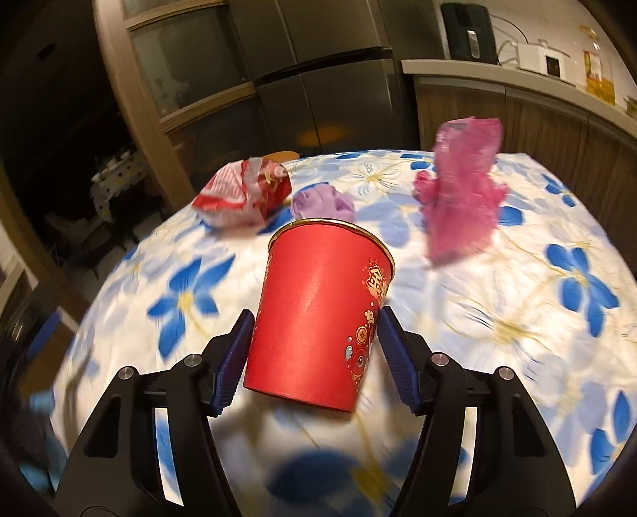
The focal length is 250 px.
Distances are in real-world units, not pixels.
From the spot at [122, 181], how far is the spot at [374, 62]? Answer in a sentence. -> The Euclidean distance from the spot at [122, 181] to the spot at [374, 62] measures 2093 mm.
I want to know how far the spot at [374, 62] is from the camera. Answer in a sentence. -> The range from the camera to the spot at [374, 62] is 540 mm.
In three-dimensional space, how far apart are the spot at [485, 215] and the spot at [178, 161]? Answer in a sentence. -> The estimated distance from the spot at [178, 161] to the spot at [485, 215] is 1136 mm.
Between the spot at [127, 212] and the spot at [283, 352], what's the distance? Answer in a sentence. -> From the spot at [127, 212] to the spot at [283, 352] it is 2570 mm.
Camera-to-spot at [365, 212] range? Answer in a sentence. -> The picture puts the spot at [365, 212] at a depth of 241 mm.
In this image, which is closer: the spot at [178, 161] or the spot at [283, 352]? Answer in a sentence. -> Of the spot at [178, 161] and the spot at [283, 352], the camera is closer to the spot at [283, 352].
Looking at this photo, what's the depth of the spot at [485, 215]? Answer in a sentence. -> From where the picture was taken, the spot at [485, 215] is about 144 mm away.
